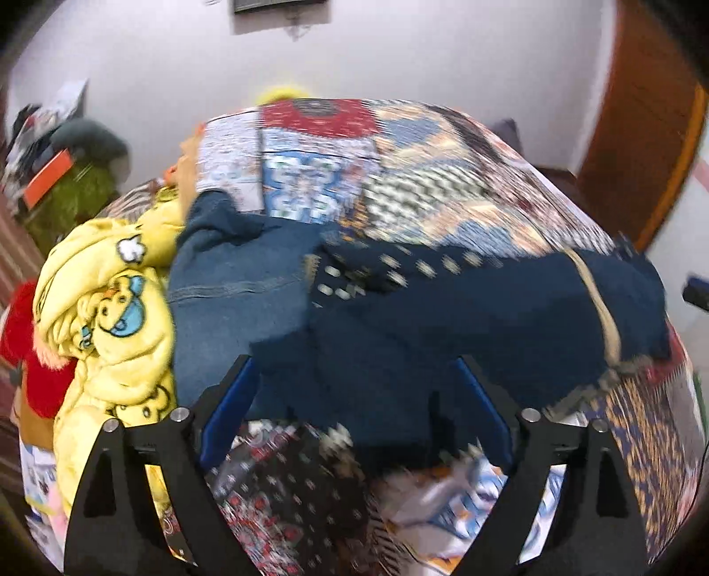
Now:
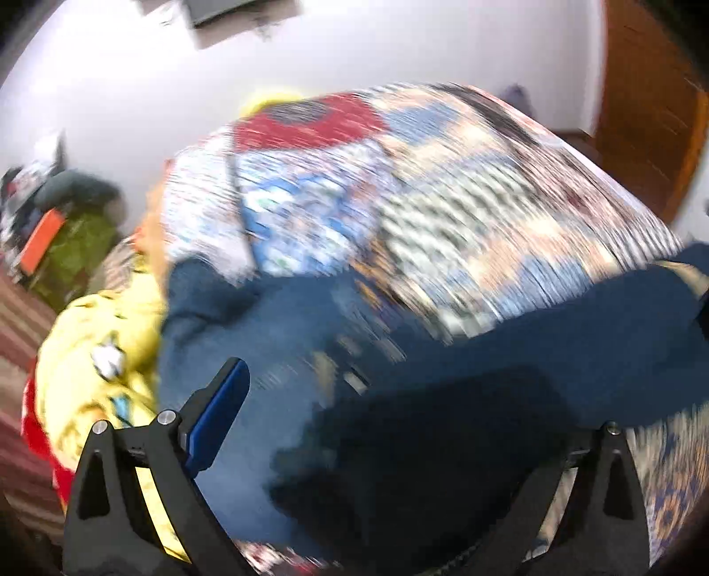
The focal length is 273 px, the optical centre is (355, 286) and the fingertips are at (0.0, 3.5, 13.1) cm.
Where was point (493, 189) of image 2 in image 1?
[451, 181]
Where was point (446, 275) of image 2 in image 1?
[404, 227]
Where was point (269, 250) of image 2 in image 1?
[276, 202]
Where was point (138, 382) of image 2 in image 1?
[152, 274]
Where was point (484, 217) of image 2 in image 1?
[439, 196]
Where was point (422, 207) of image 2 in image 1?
[395, 184]
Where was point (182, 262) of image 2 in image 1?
[209, 191]
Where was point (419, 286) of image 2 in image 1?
[384, 231]
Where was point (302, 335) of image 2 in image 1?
[292, 259]
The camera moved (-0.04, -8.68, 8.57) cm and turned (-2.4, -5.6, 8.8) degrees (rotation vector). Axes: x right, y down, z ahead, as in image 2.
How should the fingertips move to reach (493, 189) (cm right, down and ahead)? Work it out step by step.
Same point in image 1: (451, 181)
Lens distortion: too large to triangulate
Depth ≈ 25.7 cm
Right of the camera ≈ 15.0 cm
Down from the camera ≈ -10.5 cm
Offset = (right, down, depth) - fingertips = (15.0, -10.5, 25.7) - (0.0, 3.5, 13.1) = (15.0, -14.0, 12.6) cm
Between the fingers? no
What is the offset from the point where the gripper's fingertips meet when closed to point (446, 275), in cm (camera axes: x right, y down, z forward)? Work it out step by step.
Same point in image 1: (404, 227)
Lens distortion: small
Corrected for the turn = (404, 227) rotated by (2.4, 5.6, -8.8) degrees = (422, 204)
Parallax in y = 204 - 275 = -71 px
Pixels from centre = 204 - 286 = -82 px
Depth = (focal length · move down - pixels from centre · move ahead) / parallax = (273 · (-8.68) - (-82) · 8.57) / (-71) = (-2369.64 - (-702.74)) / (-71) = -1666.9 / (-71) = 23.5 cm
Right of the camera ≈ 8.1 cm
Down from the camera ≈ -1.0 cm
Offset = (right, down, depth) - fingertips = (8.1, -1.0, 23.5) - (0.0, 3.5, 13.1) = (8.1, -4.5, 10.4) cm
Between the fingers? no
